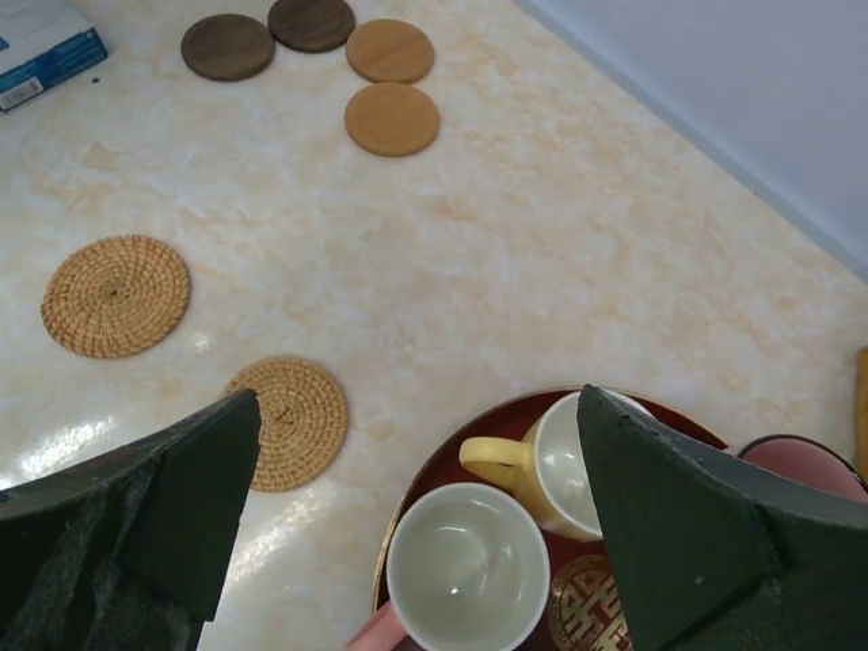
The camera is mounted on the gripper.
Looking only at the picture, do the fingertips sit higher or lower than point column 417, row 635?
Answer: higher
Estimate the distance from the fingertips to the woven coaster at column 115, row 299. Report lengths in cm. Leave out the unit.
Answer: 36.0
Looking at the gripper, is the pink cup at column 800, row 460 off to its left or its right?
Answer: right
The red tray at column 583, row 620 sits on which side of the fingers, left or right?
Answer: right
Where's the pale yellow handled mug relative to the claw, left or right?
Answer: right
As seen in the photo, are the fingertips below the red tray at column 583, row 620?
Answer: no
